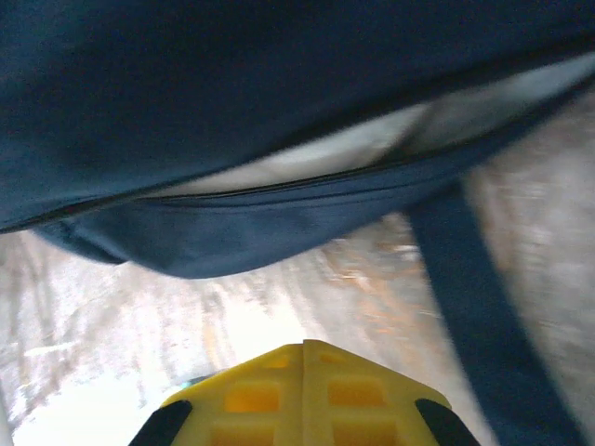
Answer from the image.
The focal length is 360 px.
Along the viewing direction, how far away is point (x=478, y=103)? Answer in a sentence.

The photo places point (x=478, y=103) at a depth of 113 mm.

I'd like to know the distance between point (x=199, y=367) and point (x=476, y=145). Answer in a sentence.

The distance from point (x=199, y=367) to point (x=476, y=145) is 161 mm.

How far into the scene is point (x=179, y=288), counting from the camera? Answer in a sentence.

The distance from the camera to point (x=179, y=288) is 199 mm.

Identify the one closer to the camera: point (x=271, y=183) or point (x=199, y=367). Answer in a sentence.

In the comparison between point (x=271, y=183) and point (x=199, y=367), the closer to the camera is point (x=271, y=183).

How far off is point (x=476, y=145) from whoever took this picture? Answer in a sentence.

From the lens, point (x=476, y=145) is about 118 mm away.

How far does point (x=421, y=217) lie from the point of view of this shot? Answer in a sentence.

In this image, the depth of point (x=421, y=217) is roughly 139 mm.

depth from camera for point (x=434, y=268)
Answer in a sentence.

The distance between the lens and point (x=434, y=268) is 134 mm.

